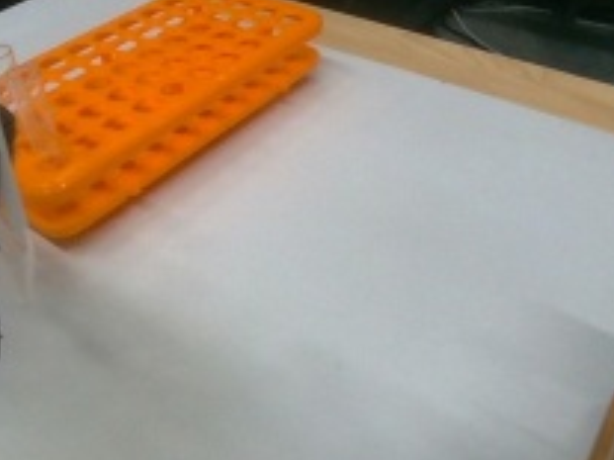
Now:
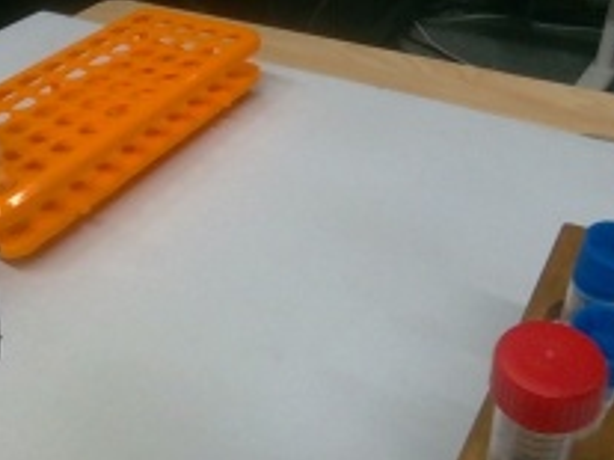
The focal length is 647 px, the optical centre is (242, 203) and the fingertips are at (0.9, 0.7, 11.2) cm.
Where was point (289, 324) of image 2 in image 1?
[349, 332]
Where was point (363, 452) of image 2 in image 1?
out of view
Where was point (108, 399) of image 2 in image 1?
[156, 398]
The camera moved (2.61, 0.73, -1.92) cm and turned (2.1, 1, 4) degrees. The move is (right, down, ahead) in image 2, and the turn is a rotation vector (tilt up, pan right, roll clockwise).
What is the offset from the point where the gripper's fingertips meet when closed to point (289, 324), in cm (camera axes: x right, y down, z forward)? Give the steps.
In image 1: (349, 332)
Lens distortion: small
Without the rotation = (349, 332) rotated by (-2.1, -1, -4) degrees = (348, 349)
Parallax in x = 348 - 289 = 59 px
Pixels from centre = 348 - 242 = 106 px
Depth = (focal length * move right - pixels from centre * move ahead) / parallax = (647 * 2.61 - 106 * (-1.92)) / 59 = (1688.67 - (-203.52)) / 59 = 1892.19 / 59 = 32.1 cm
Right of the camera = (x - centre x) * depth / focal length = (289 - 242) * 32.1 / 647 = 2.3 cm
Down from the camera = (y - centre y) * depth / focal length = (324 - 203) * 32.1 / 647 = 6.0 cm
From the fingertips = (right, down, depth) - fingertips = (2.3, 6.0, 32.1) - (0.9, 0.7, 11.2) = (1.4, 5.3, 20.9) cm
Between the fingers? no
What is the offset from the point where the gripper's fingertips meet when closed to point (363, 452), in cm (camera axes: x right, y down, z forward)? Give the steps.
In image 1: out of view, so can't triangulate
Depth by eye ≈ 25.5 cm
Right of the camera = (x - centre x) * depth / focal length = (363 - 242) * 25.5 / 647 = 4.8 cm
Down from the camera = (y - centre y) * depth / focal length = (452 - 203) * 25.5 / 647 = 9.8 cm
From the fingertips = (right, down, depth) - fingertips = (4.8, 9.8, 25.5) - (0.9, 0.7, 11.2) = (3.9, 9.1, 14.3) cm
Between the fingers? no
